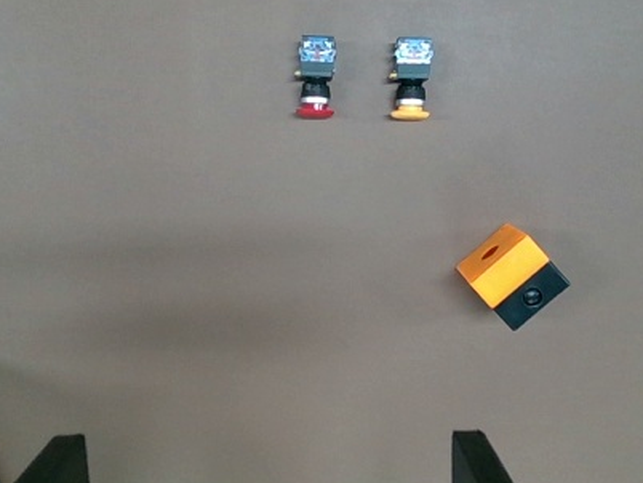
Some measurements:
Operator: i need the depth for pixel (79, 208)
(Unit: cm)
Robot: about 66.2 centimetres
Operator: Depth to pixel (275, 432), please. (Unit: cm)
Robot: about 71.0 centimetres
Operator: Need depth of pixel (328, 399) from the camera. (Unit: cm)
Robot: about 70.1 centimetres
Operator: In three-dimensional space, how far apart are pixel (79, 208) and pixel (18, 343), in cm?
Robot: about 17.3 centimetres
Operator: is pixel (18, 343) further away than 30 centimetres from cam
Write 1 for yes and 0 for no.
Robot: 1
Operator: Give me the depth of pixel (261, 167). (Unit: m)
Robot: about 0.650 metres
